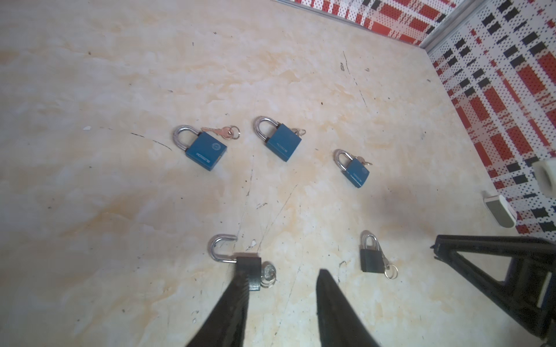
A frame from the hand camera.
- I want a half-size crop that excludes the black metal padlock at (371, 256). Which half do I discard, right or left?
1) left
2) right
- 2
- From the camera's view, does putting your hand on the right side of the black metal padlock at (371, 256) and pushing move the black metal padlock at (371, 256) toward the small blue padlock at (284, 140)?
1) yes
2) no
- 1
